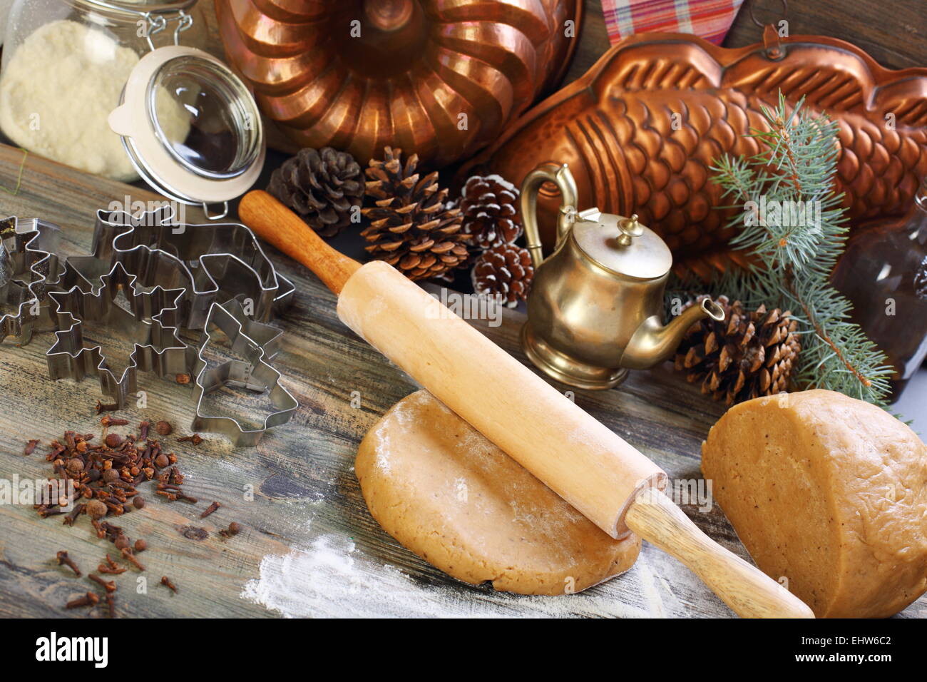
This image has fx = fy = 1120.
1. What does the brass teapot located at (597, 292) measure across?
12.7 cm
2. Does the glass jar lid located at (191, 127) measure less than 20 cm from side to side?
Yes
3. When you look at this picture and think about how far things are from the camera, which would you say is nearer, the glass jar lid located at (191, 127) or the flattened dough disc located at (478, 508)?
The flattened dough disc
4. What does the rolling pin located at (516, 408) measure lengthwise?
35.9 cm
5. Estimate the distance that separates the rolling pin located at (516, 408) and the flattened dough disc located at (478, 508).
5.5 cm
